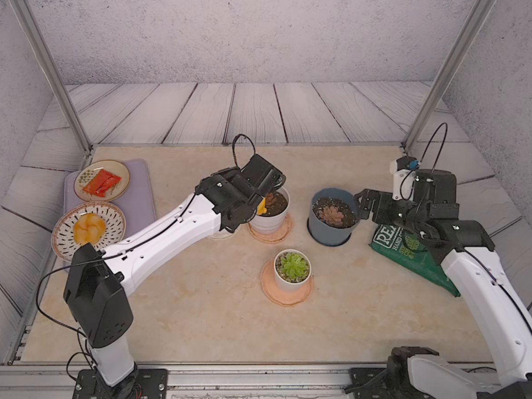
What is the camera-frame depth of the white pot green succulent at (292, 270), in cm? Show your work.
Edge pixels: (273, 270), (311, 270)
Actual span ≈ 9.3 cm
Apparent span = 311 − 273 = 38 px
Focal length ≈ 340 px
Distance = focal length × actual span / apparent span = 340 × 9.3 / 38 = 83.2 cm
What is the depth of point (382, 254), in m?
0.945
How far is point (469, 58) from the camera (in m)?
0.960
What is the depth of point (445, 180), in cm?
57.5
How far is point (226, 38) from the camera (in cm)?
97.2
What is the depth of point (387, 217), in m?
0.705
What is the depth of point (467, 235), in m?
0.525
